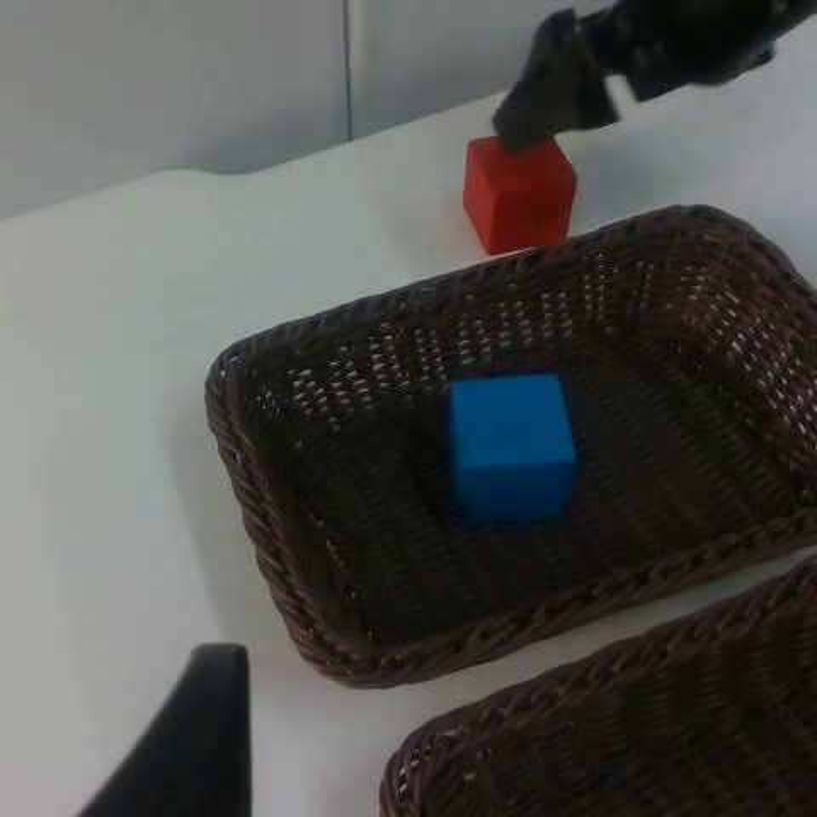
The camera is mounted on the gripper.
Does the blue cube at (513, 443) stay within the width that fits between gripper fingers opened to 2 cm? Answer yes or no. no
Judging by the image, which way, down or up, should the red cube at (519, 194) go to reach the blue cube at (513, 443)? down
